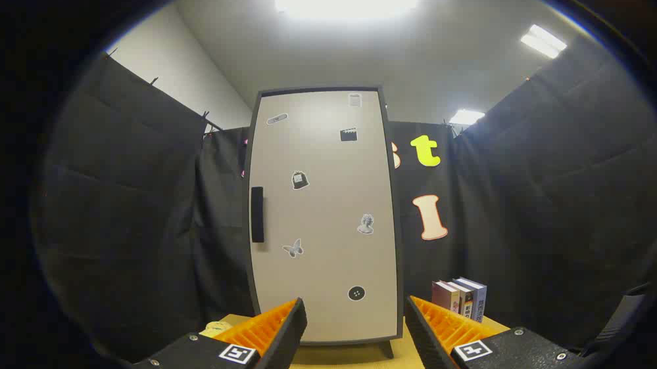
Input: How far off is the surface at (x=216, y=157) from whoever took this picture? No need to be exact.
Output: 139cm.
Input: How much further from the camera does the surface at (x=421, y=129) appear to be than the surface at (x=322, y=196)? No need to be exact.
Output: 91cm.
Input: How far is the surface at (x=529, y=180) from the surface at (x=189, y=236)? No need to be exact.
Output: 178cm.
Input: Which sits in front relative to the camera, the surface at (x=396, y=251) or the surface at (x=504, y=271)?
Output: The surface at (x=396, y=251).
Input: What's the distance from my viewpoint to the surface at (x=189, y=236)? No need to be exact.
Output: 107cm.
Input: How far into the scene is the surface at (x=529, y=180), counting from the camera? No need to be exact.
Output: 61cm.
Input: Work out how far the surface at (x=322, y=196) is from the surface at (x=396, y=251). No need to be exact.
Output: 22cm.
